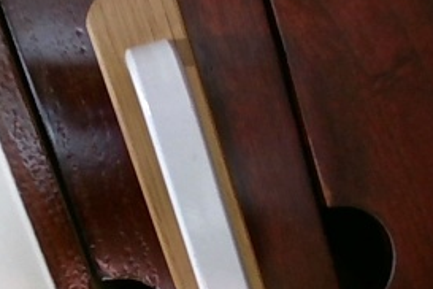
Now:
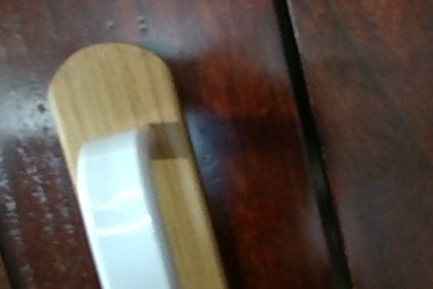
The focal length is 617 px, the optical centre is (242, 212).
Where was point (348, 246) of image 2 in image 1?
[309, 129]
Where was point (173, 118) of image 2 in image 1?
[182, 35]
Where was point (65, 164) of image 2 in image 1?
[101, 75]
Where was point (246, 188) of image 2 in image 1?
[234, 88]
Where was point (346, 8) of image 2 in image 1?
out of view
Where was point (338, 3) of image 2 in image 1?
out of view
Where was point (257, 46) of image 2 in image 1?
out of view
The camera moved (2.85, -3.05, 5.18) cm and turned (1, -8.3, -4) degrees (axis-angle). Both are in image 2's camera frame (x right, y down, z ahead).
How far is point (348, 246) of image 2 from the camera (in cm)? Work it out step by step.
Match in image 1: (309, 129)
Lens distortion: small
With the camera's turn undone = (309, 129) rotated by (-1, 8.3, 4) degrees = (407, 146)
Disparity in y = 146 - 246 = -100 px
Pixels from centre = 146 - 212 = -66 px
Depth = (focal length * move down - pixels from centre * move ahead) / disparity = (617 * (-3.05) - (-66) * 5.18) / (-100) = (-1881.85 - (-341.88)) / (-100) = -1539.97 / (-100) = 15.4 cm
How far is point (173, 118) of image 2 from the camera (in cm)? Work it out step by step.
Match in image 1: (182, 35)
Lens distortion: small
With the camera's turn undone = (182, 35) rotated by (-1, 8.3, 4) degrees = (284, 46)
Disparity in x = 284 - 173 = 111 px
Pixels from centre = 284 - 242 = 42 px
Depth = (focal length * move right - pixels from centre * move ahead) / disparity = (617 * 2.85 - 42 * 5.18) / 111 = (1758.45 - 217.56) / 111 = 1540.89 / 111 = 13.9 cm
